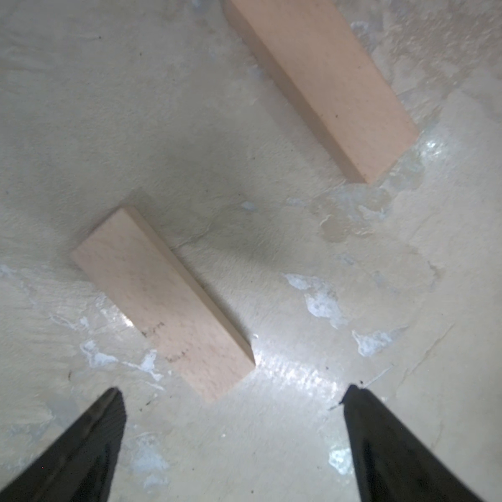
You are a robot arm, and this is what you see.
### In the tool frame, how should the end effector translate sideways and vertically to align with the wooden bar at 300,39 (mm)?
Right by 21 millimetres, then up by 105 millimetres.

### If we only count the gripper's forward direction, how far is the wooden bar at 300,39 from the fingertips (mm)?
67 millimetres.

